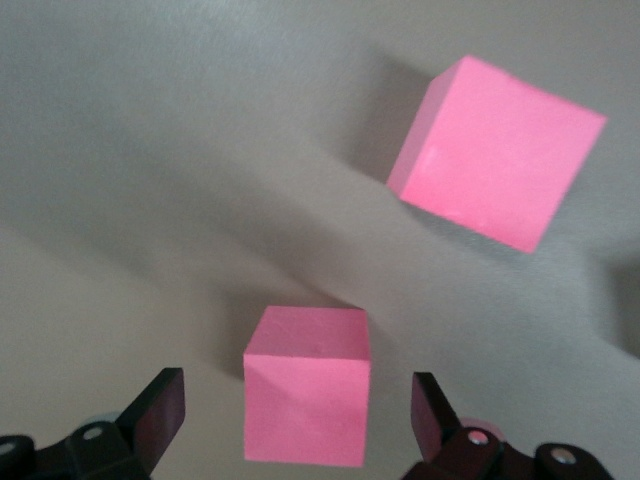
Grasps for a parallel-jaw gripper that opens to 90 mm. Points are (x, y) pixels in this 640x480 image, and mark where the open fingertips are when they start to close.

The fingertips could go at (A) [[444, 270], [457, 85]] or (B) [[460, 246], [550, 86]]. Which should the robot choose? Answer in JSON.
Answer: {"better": "B", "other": "finger_hits_object"}

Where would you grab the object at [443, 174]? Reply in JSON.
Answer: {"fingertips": [[396, 222], [523, 71]]}

